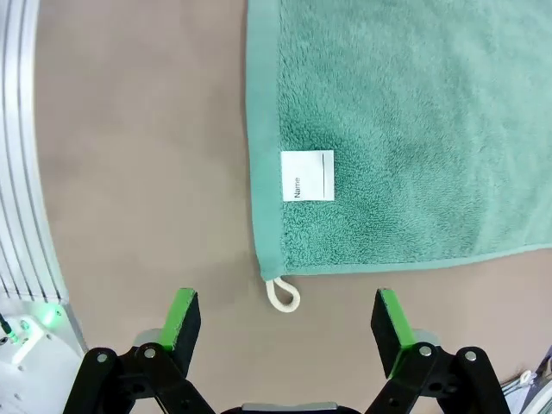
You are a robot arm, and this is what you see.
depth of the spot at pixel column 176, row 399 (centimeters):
7.4
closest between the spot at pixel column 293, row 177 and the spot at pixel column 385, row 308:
spot at pixel column 385, row 308
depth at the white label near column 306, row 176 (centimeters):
18.6
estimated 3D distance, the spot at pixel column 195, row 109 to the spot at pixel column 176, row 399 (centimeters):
14.7
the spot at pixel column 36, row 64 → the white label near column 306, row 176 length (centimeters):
19.6
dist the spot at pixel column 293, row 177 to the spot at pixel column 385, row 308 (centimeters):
9.8
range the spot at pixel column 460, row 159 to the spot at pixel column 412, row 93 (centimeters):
5.9
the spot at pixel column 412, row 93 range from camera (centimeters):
17.3
